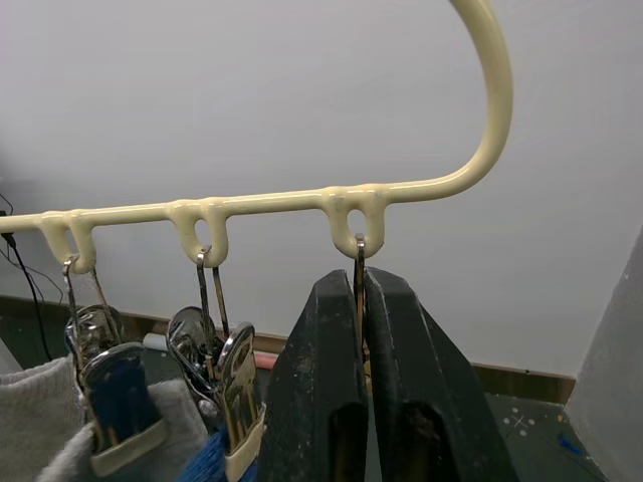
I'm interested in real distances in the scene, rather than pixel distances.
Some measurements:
Calculate the distance from pixel (131,219) to pixel (488,40). Tell me briefly.
About 11.9cm.
How far does the camera sit from pixel (488,40)? Answer in a sentence.
The depth is 7.7cm.
Which is further off, pixel (151,211) or pixel (383,368)? Answer in a sentence.
Pixel (151,211) is farther.
Say the depth of pixel (415,340). Tell me briefly.
Roughly 7.0cm.
I'm checking: pixel (105,335) further than 6cm from the camera? Yes or no?
yes
